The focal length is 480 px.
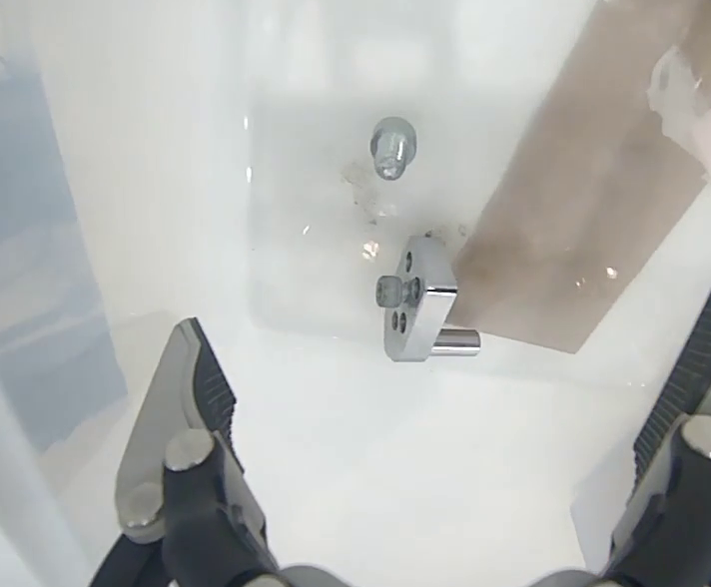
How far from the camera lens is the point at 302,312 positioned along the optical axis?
180 mm

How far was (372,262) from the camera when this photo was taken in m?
0.163

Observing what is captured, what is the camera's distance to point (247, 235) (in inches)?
6.27

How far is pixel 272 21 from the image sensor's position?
11.9 centimetres

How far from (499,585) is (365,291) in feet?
1.004

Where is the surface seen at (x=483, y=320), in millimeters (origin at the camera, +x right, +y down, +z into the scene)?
(51, 10, 178)

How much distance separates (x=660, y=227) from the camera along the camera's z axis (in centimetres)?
14.7

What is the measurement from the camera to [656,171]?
13.5cm

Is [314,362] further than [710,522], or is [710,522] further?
[314,362]

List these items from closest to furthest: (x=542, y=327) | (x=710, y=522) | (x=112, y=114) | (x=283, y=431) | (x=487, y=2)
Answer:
(x=710, y=522) → (x=487, y=2) → (x=112, y=114) → (x=542, y=327) → (x=283, y=431)

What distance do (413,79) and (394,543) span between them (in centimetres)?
28.1

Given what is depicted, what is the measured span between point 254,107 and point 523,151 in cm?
7.7

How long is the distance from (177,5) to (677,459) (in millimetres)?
143

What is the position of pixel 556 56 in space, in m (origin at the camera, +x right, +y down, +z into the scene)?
(0.053, -0.062, 0.118)

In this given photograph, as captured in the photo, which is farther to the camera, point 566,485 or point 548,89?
point 566,485

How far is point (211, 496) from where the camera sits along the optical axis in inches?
3.18

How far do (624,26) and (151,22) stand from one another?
118 millimetres

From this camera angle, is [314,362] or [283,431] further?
[283,431]

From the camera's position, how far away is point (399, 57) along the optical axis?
122 millimetres

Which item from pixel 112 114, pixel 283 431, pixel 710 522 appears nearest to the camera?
pixel 710 522

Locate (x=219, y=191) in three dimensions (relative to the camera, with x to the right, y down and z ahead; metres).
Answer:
(-0.039, -0.031, 0.150)

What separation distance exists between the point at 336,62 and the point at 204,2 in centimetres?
3.4

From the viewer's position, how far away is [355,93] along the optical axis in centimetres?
12.8
